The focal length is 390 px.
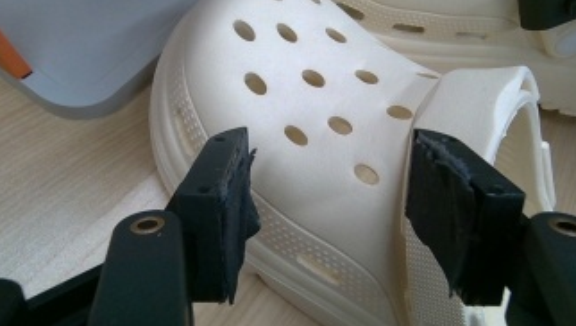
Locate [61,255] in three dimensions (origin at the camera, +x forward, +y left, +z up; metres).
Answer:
(0.157, 0.091, -0.037)

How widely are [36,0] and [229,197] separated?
0.175 meters

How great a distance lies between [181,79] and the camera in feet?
0.489

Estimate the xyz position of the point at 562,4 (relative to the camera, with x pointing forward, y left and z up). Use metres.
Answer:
(0.183, -0.133, 0.076)

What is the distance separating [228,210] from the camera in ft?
0.255

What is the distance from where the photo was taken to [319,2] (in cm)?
16.5

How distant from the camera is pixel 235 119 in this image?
139 millimetres

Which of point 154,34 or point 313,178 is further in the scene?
point 154,34

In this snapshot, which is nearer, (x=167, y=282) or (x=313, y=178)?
(x=167, y=282)

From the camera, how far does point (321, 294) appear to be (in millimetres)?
153

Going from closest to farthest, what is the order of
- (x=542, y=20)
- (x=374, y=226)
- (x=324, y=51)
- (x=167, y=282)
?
(x=167, y=282) < (x=374, y=226) < (x=324, y=51) < (x=542, y=20)

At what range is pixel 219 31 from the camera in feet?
0.479

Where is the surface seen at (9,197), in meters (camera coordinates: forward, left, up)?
(0.158, 0.113, -0.014)

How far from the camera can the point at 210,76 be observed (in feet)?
0.466

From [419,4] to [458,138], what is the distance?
12.9 cm

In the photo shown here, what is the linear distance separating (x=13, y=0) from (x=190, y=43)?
10.3 centimetres

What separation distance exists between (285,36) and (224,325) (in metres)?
0.123

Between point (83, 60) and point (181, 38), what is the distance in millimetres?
56

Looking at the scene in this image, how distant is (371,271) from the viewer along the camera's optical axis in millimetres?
133

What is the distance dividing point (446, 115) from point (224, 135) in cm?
6.4

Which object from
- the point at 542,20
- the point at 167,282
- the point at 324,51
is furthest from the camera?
the point at 542,20

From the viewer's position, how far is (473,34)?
8.30 inches

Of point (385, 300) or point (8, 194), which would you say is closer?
point (385, 300)
